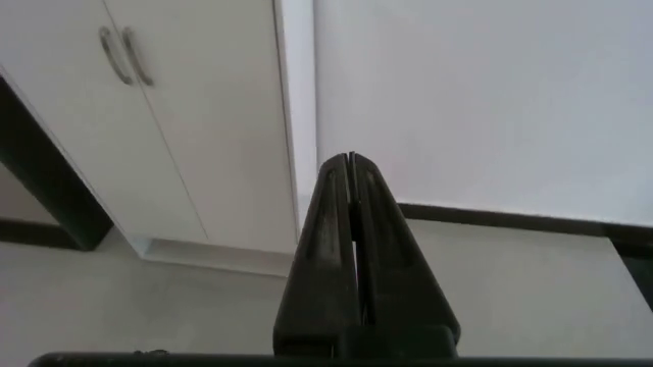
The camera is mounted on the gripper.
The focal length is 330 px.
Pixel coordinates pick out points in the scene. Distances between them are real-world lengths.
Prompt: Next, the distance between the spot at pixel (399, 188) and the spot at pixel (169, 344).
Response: About 84.1 centimetres, straight-line.

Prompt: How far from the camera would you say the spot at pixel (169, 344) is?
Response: Roughly 89.4 centimetres.

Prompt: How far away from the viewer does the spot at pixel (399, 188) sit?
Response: The depth is 116.4 centimetres.

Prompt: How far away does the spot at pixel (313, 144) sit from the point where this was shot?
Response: Around 96.9 centimetres.

